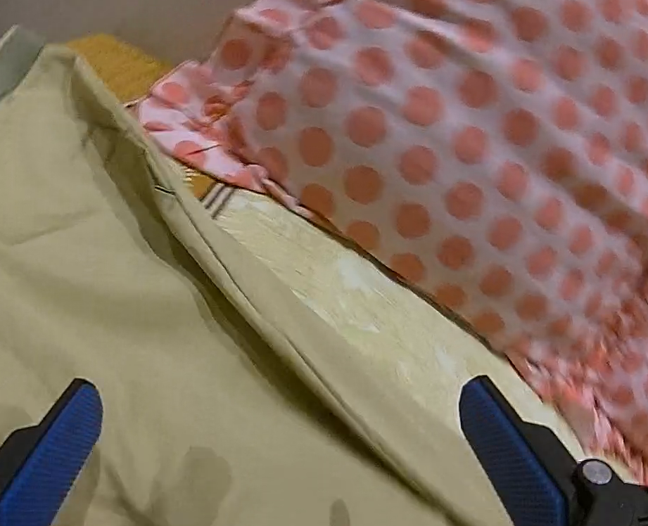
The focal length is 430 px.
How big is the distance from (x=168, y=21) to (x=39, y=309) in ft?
1.204

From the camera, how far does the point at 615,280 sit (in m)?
0.349

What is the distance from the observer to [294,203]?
0.329m

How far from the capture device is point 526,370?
1.188 feet

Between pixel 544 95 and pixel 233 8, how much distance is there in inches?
11.86

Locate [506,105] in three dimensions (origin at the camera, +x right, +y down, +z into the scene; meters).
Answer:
(0.136, -0.114, 0.283)

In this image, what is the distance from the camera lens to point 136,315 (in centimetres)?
17.9

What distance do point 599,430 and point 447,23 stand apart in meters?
0.432

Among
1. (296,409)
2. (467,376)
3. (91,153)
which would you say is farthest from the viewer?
(467,376)

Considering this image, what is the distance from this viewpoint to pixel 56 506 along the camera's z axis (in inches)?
2.73

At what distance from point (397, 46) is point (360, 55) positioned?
2.7cm

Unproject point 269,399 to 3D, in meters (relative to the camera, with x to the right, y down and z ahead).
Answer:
(-0.025, 0.063, 0.194)

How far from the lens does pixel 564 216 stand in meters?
0.314

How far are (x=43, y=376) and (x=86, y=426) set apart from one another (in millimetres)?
64

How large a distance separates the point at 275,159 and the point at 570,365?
343 millimetres

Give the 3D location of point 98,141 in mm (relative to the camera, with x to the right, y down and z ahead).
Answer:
(-137, -75, 233)

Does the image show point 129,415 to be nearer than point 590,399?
Yes

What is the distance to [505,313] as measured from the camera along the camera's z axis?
345 millimetres

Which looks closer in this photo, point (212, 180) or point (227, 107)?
point (212, 180)

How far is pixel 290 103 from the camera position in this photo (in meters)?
0.296

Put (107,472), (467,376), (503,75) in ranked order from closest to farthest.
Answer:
(107,472) → (503,75) → (467,376)

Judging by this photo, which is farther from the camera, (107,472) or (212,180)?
(212,180)

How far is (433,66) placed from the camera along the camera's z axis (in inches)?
10.84
